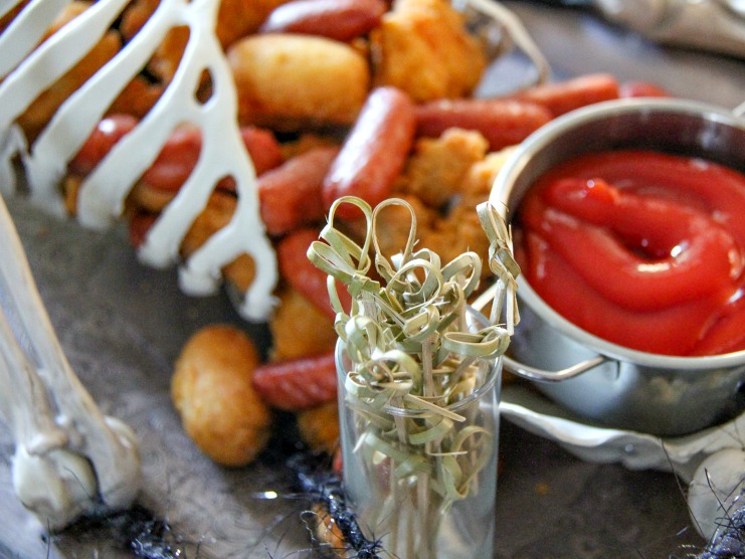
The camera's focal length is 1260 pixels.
The estimated depth of the spot at pixel 436,467 from the camera is thirty-two centimetres.
The depth gap between the saucepan handle at 531,369 and the farther tater tot at 221,395 is five centimetres.
The scene depth at the golden fried food at 298,81 is forty-four centimetres.
Out of the browned hot dog at 484,119 and the glass rim at 423,412, closest to the camera is the glass rim.
